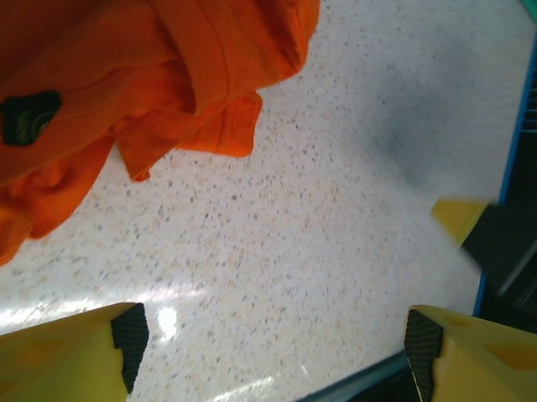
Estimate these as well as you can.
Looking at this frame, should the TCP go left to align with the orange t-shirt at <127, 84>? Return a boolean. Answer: true
